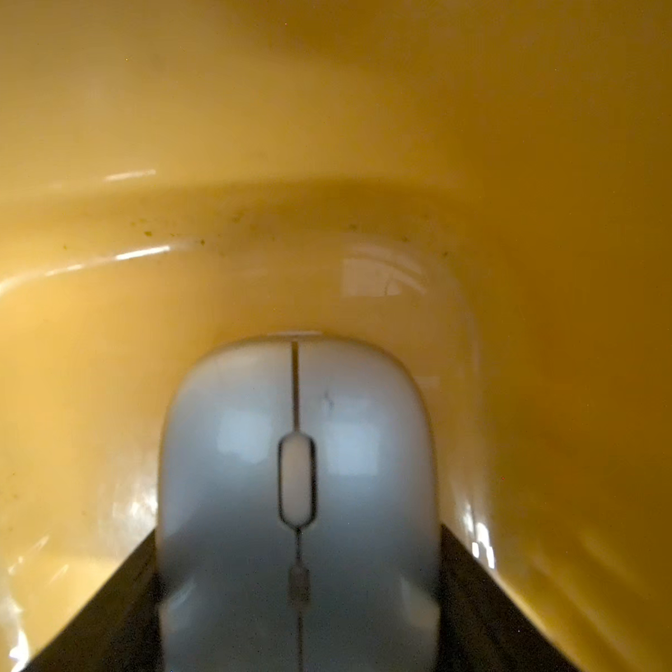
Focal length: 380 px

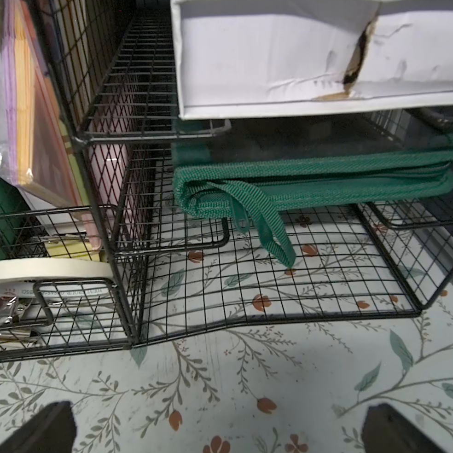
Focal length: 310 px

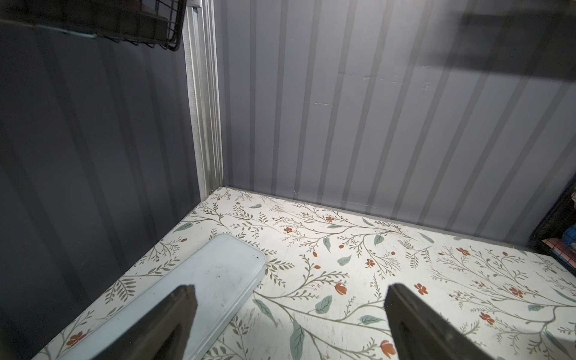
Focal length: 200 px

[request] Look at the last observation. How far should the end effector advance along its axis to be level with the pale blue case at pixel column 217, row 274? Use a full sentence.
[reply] In the gripper's forward direction, the gap from the tips to the pale blue case at pixel column 217, row 274 measures 10.6cm.
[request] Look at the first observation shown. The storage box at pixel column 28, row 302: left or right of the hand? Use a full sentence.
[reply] To reach the storage box at pixel column 28, row 302, the hand has to go left.
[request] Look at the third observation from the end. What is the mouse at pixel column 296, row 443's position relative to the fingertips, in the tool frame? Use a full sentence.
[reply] The arm brings its fingertips to the mouse at pixel column 296, row 443 by translating the gripper 0.2cm to the left, 3.9cm up and 0.9cm back.
